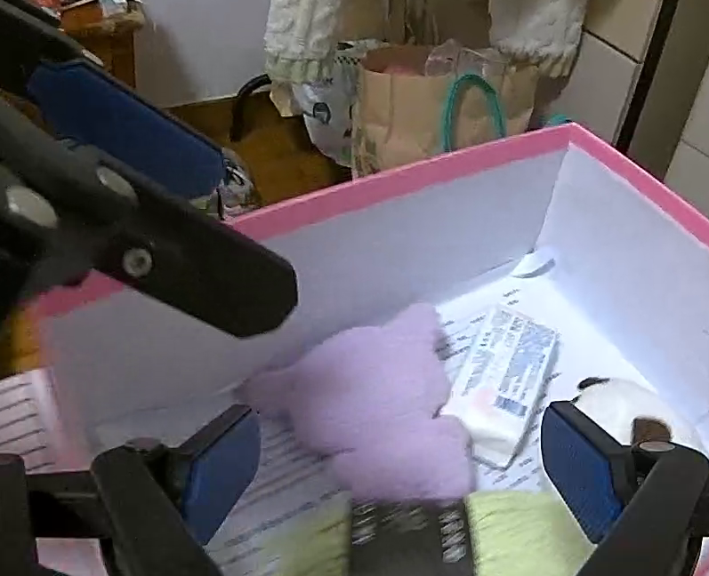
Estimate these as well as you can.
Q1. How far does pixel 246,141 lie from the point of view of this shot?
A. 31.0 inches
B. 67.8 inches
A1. B. 67.8 inches

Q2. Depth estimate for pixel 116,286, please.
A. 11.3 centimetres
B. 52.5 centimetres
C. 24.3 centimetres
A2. C. 24.3 centimetres

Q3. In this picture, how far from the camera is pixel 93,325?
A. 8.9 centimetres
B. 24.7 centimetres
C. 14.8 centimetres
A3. B. 24.7 centimetres

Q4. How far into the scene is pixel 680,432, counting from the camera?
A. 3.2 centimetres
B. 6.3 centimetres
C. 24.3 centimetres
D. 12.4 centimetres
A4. C. 24.3 centimetres

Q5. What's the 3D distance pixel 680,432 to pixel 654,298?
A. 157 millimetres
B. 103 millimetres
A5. B. 103 millimetres

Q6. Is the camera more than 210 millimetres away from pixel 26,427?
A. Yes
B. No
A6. A. Yes

